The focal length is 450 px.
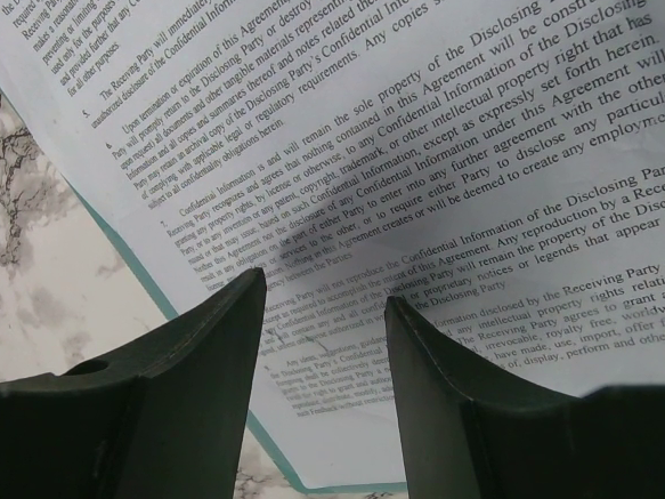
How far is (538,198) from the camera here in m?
0.117

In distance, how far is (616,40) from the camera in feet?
0.315

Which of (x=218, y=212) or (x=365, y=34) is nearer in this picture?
(x=365, y=34)

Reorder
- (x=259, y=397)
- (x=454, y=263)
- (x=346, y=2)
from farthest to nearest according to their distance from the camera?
(x=259, y=397), (x=454, y=263), (x=346, y=2)

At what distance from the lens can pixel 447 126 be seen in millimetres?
117

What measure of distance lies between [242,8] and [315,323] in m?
0.106

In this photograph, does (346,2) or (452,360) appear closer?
(452,360)

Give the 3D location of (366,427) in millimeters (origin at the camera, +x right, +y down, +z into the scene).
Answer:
(14, 74, 186)

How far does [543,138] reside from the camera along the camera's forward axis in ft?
0.363

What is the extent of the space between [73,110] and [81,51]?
0.075ft

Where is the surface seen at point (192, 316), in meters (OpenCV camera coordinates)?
(-0.034, 0.016, 0.109)

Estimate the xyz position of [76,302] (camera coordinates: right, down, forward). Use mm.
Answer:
(-127, 26, 222)

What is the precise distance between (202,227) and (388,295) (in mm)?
73

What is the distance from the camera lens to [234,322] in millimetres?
118

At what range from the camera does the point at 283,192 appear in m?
0.146

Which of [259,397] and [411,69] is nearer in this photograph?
[411,69]

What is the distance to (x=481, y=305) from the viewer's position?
0.455 ft

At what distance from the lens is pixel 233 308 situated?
12.0 cm

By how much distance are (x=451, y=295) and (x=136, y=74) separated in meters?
0.124

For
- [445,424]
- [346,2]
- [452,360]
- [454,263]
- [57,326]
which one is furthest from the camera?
[57,326]

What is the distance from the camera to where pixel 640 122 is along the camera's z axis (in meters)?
0.101

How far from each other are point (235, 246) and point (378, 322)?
59 millimetres

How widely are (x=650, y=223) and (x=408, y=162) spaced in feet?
0.207
